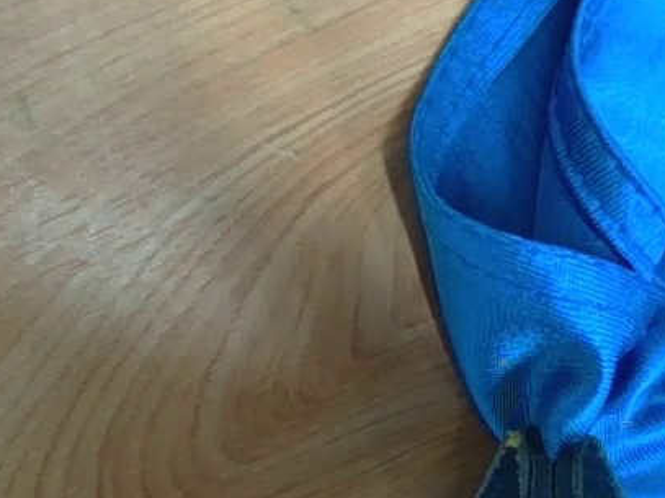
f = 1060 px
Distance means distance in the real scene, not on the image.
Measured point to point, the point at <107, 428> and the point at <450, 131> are 5.2 centimeters apart.
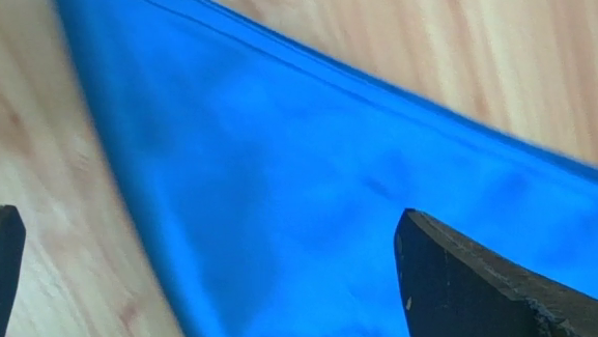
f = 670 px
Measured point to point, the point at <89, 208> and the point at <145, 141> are 2.8 centimeters apart.
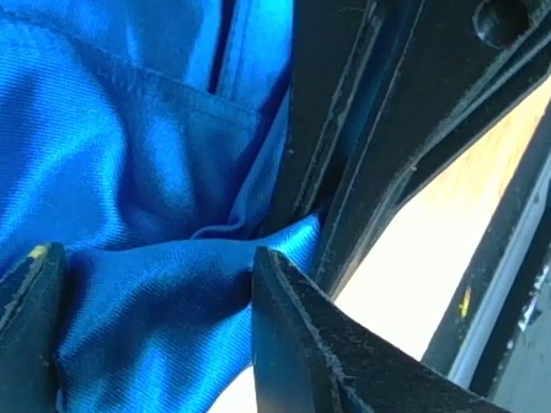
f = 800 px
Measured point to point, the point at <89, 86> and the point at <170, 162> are 2.7 centimeters apart.
